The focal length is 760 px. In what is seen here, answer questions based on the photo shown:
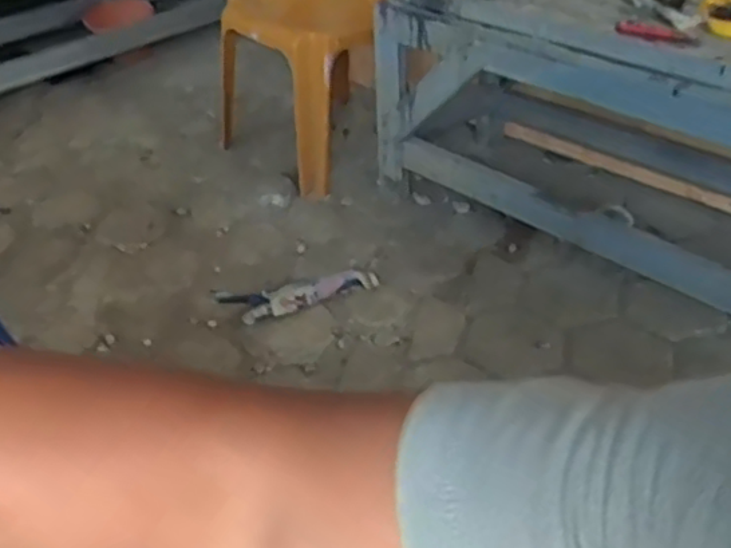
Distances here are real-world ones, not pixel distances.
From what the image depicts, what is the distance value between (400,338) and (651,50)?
68.5cm

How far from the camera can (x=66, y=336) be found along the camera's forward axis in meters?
1.597

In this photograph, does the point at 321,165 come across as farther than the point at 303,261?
Yes

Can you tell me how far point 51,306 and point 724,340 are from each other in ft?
4.471

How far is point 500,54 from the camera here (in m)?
1.465

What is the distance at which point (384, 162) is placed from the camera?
1902 millimetres

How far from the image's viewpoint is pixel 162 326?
1.602 metres

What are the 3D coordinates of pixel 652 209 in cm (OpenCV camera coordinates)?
(68.4, -15.3, 184.9)

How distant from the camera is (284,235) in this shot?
6.060 feet

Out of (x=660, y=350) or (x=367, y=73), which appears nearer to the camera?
(x=660, y=350)

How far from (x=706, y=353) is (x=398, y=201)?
2.660ft

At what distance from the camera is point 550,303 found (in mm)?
1538

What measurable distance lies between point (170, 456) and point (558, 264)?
1442 millimetres

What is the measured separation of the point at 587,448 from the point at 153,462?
0.565 feet

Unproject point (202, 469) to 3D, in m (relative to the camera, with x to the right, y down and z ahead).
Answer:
(-0.068, 0.082, 0.314)

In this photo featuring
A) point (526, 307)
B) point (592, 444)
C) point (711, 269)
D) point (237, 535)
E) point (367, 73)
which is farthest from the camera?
point (367, 73)

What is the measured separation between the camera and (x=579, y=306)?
1523mm

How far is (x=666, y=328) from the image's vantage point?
1490 millimetres

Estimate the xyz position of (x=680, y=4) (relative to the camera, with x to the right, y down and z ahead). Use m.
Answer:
(0.552, -0.472, 1.365)

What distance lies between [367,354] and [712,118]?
736mm

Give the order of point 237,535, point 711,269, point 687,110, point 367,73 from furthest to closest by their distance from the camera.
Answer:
1. point 367,73
2. point 711,269
3. point 687,110
4. point 237,535

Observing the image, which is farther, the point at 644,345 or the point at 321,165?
the point at 321,165

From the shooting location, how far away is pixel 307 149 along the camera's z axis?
1.953m
